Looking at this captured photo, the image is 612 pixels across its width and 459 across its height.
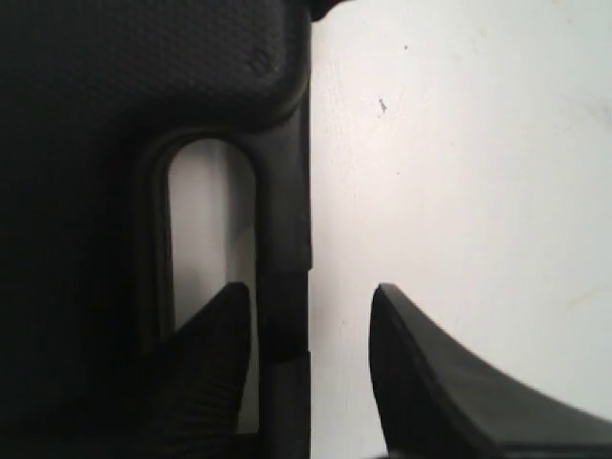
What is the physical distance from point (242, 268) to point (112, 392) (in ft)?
0.29

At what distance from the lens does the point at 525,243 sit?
6.56 inches

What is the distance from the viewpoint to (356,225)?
0.16 m

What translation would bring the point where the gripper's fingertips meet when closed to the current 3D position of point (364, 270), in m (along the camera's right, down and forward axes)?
(0.019, -0.013, 0.040)

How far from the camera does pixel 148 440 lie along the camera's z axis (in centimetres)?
5.2

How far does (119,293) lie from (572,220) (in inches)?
5.91

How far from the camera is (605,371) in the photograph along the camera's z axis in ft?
0.59

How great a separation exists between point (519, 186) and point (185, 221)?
113mm

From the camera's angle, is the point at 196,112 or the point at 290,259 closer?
the point at 196,112

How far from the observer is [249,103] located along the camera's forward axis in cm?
9.6

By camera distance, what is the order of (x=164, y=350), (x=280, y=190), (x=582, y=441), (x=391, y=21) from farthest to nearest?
(x=391, y=21) → (x=280, y=190) → (x=164, y=350) → (x=582, y=441)

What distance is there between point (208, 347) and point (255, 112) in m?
0.05

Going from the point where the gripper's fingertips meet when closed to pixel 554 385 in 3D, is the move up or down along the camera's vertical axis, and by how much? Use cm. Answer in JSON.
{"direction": "down", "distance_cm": 3.2}

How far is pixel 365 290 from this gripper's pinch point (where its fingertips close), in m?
0.05

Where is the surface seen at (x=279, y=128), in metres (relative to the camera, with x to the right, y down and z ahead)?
(-0.006, -0.019, 0.108)

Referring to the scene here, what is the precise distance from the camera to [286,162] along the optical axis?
111mm

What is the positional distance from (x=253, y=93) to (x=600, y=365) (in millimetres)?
168

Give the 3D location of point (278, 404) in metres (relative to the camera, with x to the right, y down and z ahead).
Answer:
(-0.007, 0.054, 0.131)

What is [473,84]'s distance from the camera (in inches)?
6.10

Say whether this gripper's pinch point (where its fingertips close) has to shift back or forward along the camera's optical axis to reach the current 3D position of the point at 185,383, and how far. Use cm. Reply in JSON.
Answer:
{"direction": "back", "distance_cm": 5.0}

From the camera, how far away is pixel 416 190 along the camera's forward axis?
0.519 ft

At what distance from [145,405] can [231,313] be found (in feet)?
0.12

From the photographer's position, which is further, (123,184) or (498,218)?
(498,218)

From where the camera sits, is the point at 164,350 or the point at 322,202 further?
the point at 322,202

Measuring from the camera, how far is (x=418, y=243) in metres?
0.16

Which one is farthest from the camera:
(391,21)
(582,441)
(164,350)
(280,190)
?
(391,21)

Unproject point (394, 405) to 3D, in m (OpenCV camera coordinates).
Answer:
(0.018, 0.040, 0.097)
